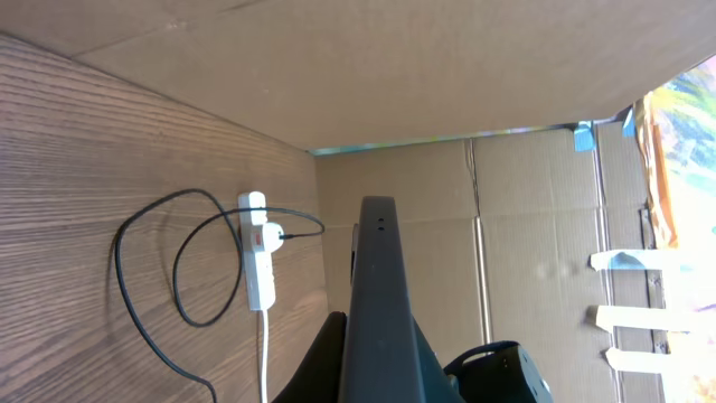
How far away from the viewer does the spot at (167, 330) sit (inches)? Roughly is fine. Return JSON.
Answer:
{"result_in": 17}
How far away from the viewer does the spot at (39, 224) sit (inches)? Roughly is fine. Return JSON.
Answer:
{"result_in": 12}
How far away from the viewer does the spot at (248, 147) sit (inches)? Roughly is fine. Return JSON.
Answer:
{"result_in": 27}
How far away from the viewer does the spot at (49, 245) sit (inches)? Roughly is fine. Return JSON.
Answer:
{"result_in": 12}
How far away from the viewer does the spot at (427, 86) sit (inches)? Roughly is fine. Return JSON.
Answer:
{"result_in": 22}
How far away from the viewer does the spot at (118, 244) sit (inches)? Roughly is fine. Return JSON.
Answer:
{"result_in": 15}
